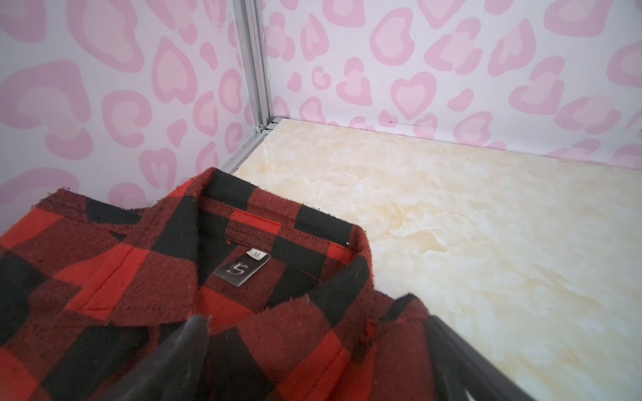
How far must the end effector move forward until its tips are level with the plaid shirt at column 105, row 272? The plaid shirt at column 105, row 272: 3.4 centimetres.
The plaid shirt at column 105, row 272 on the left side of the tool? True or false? true
